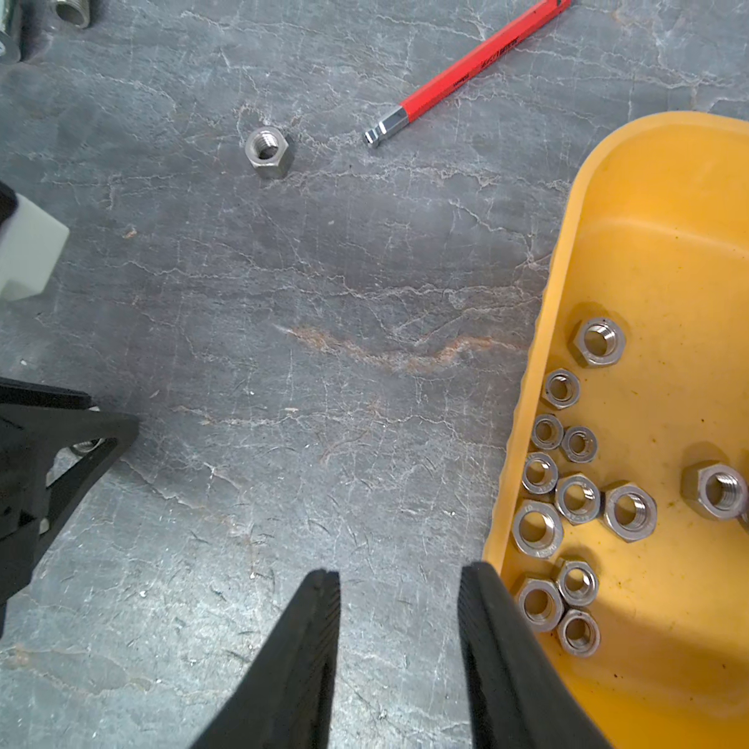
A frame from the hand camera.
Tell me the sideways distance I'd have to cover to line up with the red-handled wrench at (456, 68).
Right: 0.031 m.

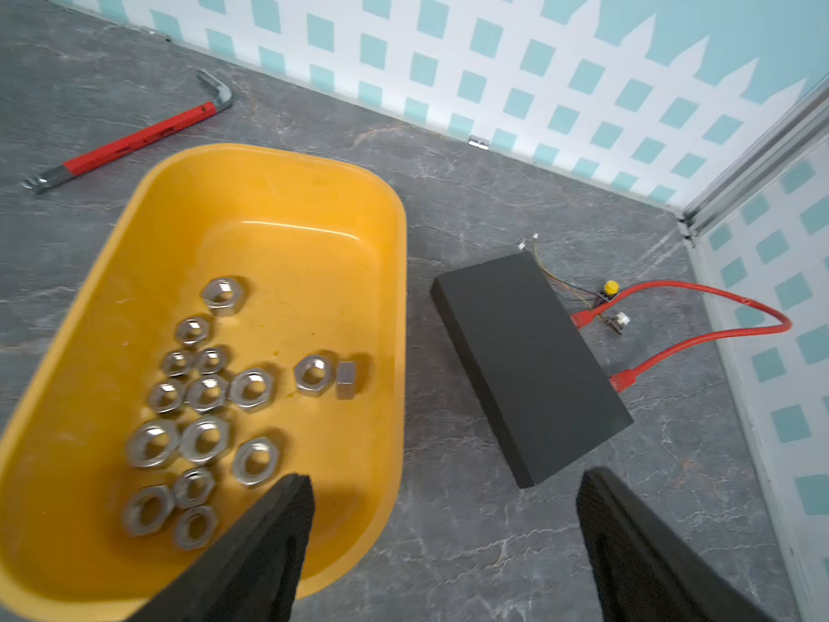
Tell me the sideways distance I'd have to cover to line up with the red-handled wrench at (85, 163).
Left: 0.290 m.

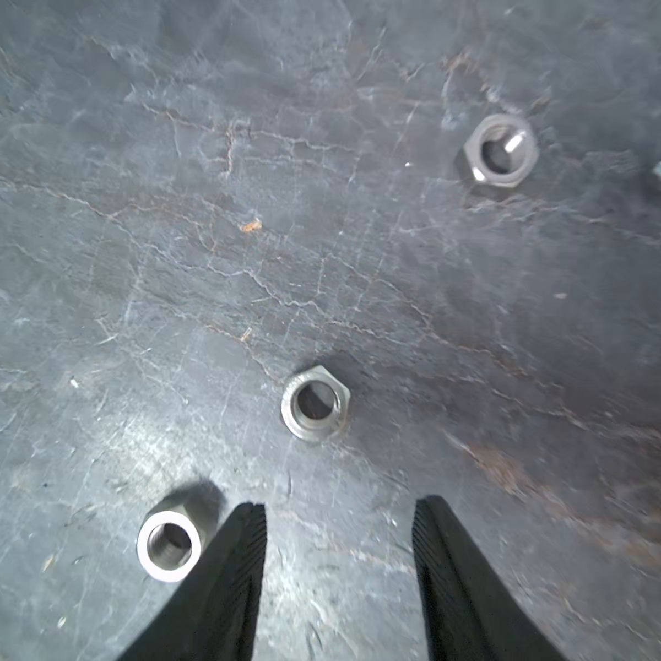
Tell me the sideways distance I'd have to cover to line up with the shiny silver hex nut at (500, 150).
Right: 0.056 m.

